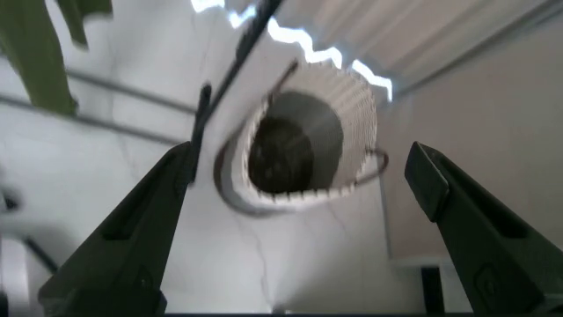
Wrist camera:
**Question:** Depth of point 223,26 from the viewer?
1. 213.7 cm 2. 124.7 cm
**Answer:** 2

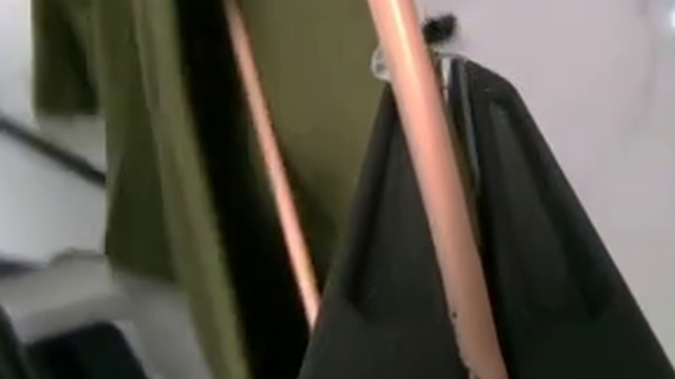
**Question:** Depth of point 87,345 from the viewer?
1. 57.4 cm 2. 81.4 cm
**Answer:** 2

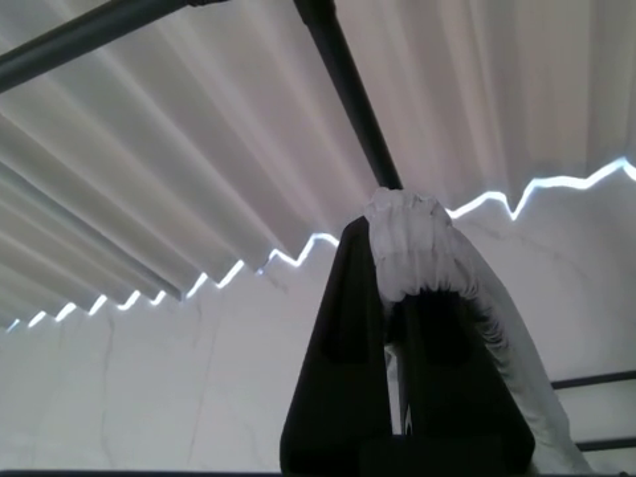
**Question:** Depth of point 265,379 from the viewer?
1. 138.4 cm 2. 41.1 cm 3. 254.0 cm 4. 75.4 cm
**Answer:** 1

